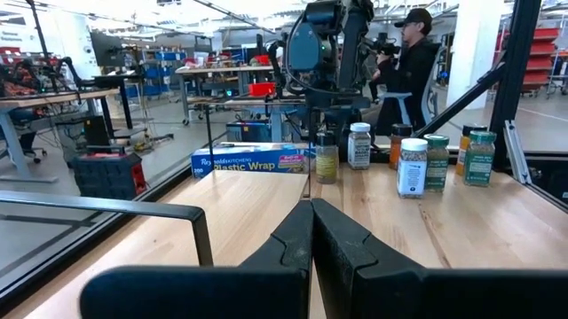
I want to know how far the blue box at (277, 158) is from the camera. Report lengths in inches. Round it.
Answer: Close to 27 inches.
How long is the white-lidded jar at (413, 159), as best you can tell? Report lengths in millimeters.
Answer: About 111 millimeters.
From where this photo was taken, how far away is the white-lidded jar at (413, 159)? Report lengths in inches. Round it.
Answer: The white-lidded jar at (413, 159) sits about 20 inches away.
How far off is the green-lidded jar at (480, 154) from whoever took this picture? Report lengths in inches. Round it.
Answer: The camera is 23 inches from the green-lidded jar at (480, 154).
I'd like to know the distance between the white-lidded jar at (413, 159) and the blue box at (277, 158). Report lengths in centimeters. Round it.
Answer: About 30 centimeters.
